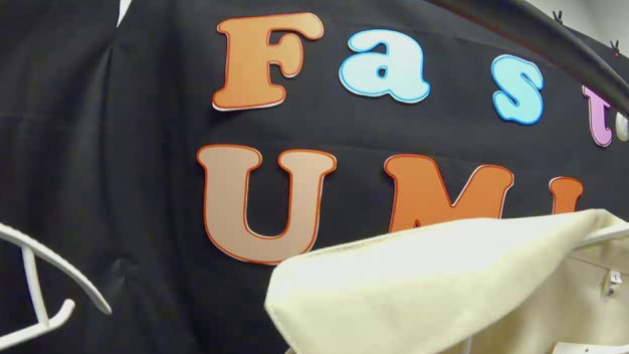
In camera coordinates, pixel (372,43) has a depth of 80.8 centimetres.
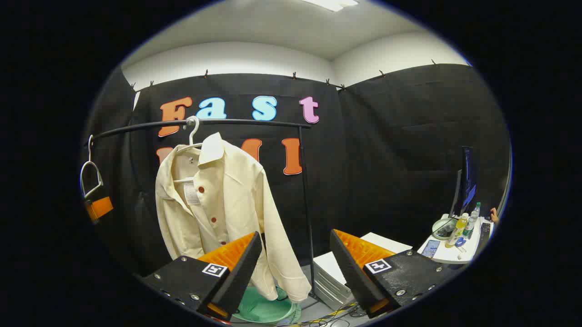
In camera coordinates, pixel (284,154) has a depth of 109.6 centimetres.
